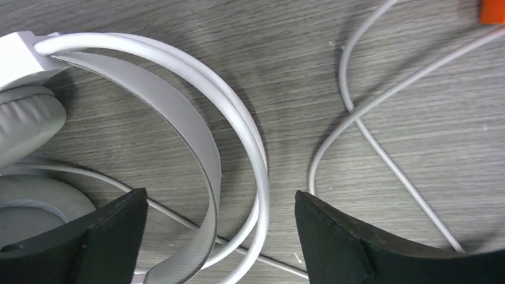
(1) You're trying to reach the ear cup near <2, 125>. Move left or right?
Solution: Left.
